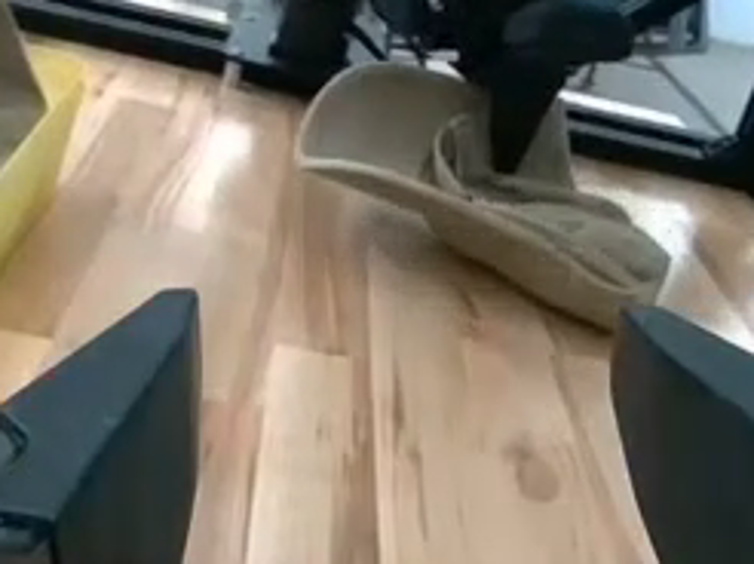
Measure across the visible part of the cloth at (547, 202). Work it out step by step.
True size ≈ 24.8 cm
Opposite edges: (333, 83), (668, 270)
Size in pixels = √((668 - 333)² + (270 - 83)²) = 384 px
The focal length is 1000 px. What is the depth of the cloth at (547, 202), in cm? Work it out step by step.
Distance = focal length × true size / size in pixels = 1000 × 24.8 / 384 = 64.6 cm
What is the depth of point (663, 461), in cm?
9.5
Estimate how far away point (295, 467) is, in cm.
36.8
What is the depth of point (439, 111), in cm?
67.9
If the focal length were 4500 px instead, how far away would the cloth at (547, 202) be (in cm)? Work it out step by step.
Distance = focal length × true size / size in pixels = 4500 × 24.8 / 384 = 290.6 cm
